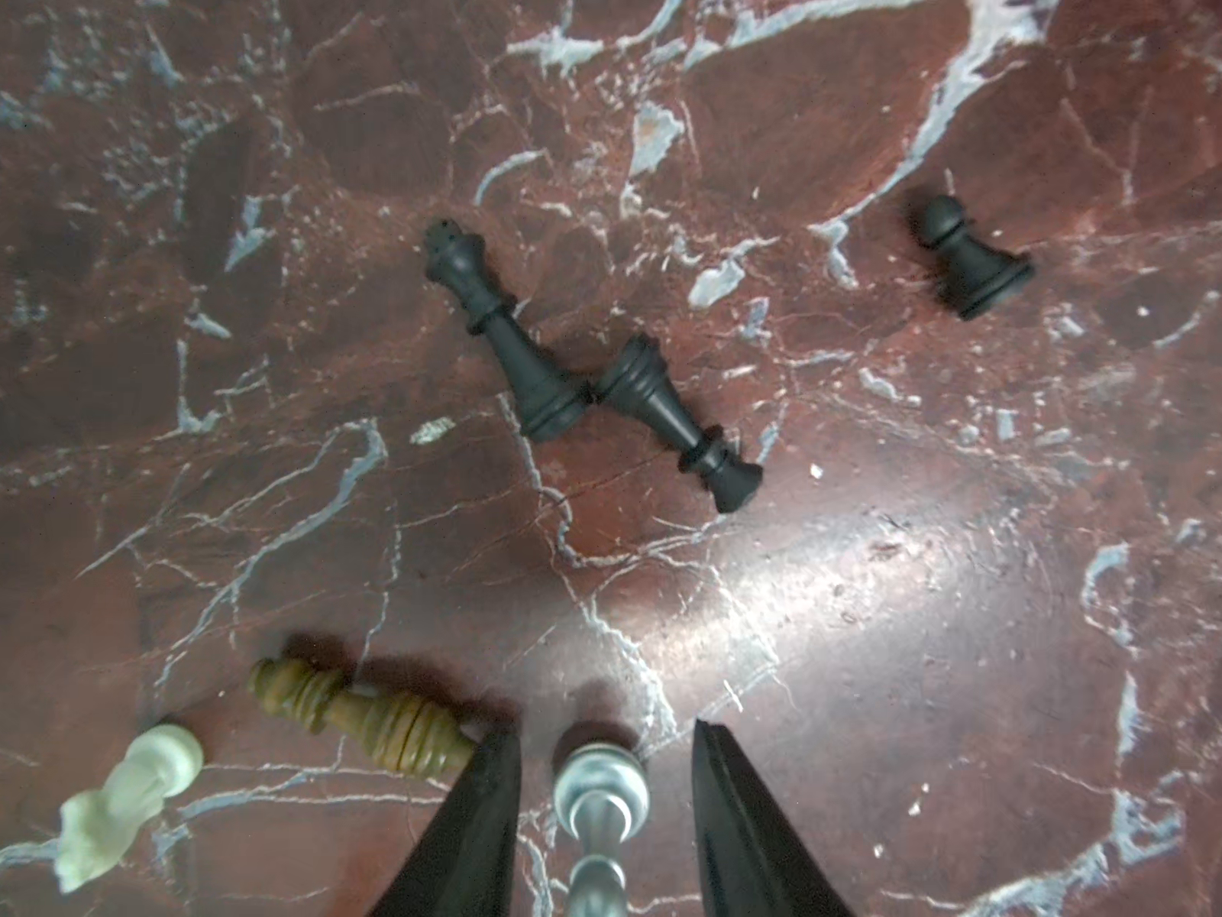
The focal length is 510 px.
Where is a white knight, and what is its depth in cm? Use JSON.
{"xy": [128, 793], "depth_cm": 12.5}
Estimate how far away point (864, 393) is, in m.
0.119
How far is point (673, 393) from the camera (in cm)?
10.9
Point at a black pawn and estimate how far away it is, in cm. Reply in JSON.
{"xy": [971, 257], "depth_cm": 10.4}
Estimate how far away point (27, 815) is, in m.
0.146
